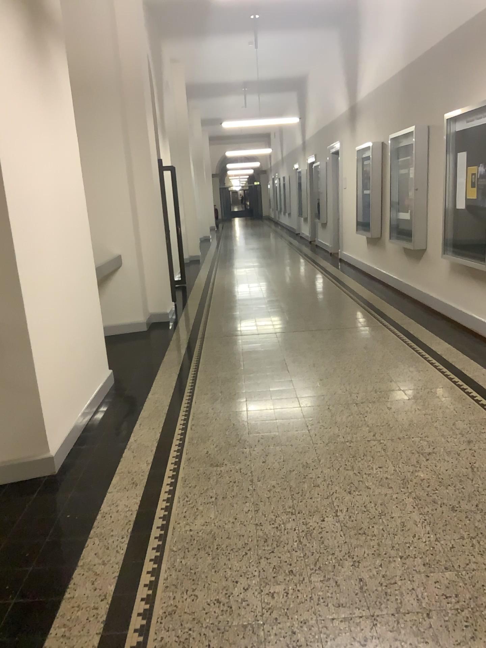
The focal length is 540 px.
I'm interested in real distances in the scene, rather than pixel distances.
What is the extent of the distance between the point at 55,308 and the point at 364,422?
2.15m

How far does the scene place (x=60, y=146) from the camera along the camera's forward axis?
3750 millimetres

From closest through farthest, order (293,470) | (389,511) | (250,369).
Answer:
1. (389,511)
2. (293,470)
3. (250,369)

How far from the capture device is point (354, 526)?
251cm

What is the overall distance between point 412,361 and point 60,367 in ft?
9.67

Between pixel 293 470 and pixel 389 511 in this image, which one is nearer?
pixel 389 511

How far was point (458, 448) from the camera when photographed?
3.16m

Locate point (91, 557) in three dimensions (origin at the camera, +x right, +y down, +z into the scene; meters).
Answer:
(-0.67, 1.07, 2.40)

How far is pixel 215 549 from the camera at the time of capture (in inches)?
94.6

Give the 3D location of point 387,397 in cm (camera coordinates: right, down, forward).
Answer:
(108, 60, 401)

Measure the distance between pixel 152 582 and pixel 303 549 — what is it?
66 centimetres

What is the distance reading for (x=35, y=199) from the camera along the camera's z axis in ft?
10.5

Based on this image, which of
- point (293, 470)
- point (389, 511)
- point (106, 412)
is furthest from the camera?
point (106, 412)

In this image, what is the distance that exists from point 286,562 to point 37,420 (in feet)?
5.54

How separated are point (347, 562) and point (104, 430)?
204cm

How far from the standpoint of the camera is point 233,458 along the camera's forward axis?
323 centimetres

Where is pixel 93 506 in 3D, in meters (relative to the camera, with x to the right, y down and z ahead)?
(-0.77, 0.99, 2.81)

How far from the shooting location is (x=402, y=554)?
7.56 feet

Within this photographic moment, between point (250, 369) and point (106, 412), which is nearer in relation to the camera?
point (106, 412)

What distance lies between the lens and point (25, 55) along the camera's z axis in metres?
3.27

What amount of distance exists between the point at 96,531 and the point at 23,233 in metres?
1.63

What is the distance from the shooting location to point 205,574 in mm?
2248
